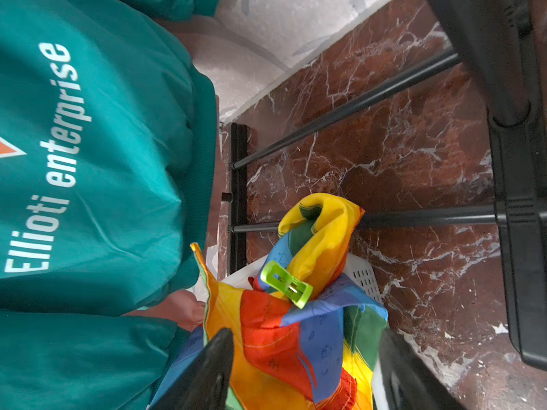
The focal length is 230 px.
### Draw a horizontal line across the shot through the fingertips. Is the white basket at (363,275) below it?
no

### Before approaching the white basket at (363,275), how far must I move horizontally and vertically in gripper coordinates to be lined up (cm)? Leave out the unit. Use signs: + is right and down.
+7.1, +11.0

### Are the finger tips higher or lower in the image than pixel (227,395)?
higher

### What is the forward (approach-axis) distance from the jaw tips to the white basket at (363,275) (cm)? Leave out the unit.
15.6

